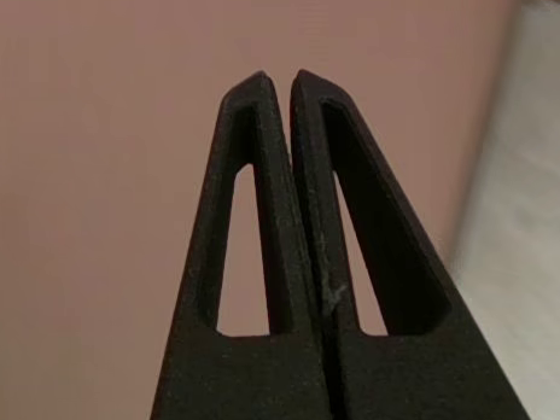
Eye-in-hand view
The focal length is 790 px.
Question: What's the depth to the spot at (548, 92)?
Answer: 120.0 centimeters

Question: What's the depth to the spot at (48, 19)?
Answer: 24.8 centimeters

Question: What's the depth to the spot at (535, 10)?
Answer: 134.3 centimeters

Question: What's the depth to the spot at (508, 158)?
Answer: 112.9 centimeters

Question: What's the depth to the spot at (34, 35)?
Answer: 24.3 centimeters

